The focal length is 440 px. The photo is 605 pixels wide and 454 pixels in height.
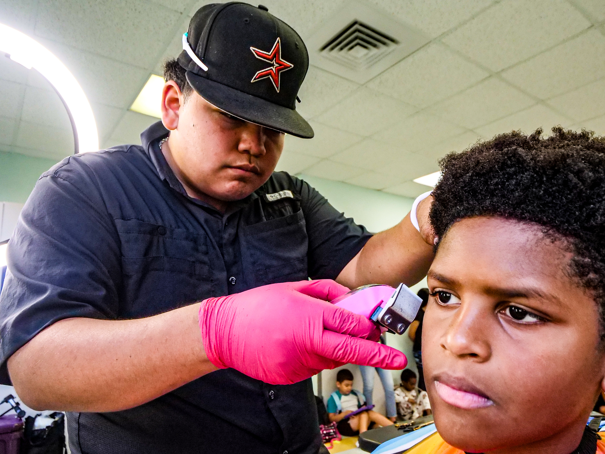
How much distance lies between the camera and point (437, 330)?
0.78m

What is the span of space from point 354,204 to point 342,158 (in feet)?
3.88

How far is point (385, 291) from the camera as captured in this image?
84 centimetres

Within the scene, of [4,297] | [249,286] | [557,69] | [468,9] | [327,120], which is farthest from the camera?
[327,120]

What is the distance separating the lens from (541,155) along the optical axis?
79cm

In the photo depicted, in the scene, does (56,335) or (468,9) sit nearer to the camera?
(56,335)

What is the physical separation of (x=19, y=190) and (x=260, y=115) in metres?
4.80

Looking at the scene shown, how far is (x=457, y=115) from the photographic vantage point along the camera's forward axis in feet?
13.2

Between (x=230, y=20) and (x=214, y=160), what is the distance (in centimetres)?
34

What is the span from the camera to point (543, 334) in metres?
0.68

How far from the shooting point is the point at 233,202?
1229mm

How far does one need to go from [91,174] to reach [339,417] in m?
4.85

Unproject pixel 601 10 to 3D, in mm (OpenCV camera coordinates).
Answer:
(1805, -1298, 2637)

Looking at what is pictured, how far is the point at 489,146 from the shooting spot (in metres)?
0.92

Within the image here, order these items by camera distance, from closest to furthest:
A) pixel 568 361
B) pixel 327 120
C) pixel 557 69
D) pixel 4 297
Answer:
pixel 568 361 → pixel 4 297 → pixel 557 69 → pixel 327 120

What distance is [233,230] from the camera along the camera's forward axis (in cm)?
118

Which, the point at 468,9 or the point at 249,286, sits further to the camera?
the point at 468,9

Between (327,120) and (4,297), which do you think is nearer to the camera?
(4,297)

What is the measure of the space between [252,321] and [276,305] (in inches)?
2.0

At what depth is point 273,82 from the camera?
1.11 m

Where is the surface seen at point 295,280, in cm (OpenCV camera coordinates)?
(-2, 15, 122)

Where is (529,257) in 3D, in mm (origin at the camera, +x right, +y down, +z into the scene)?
(383, 52, 715)

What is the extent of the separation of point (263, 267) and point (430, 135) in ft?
12.3
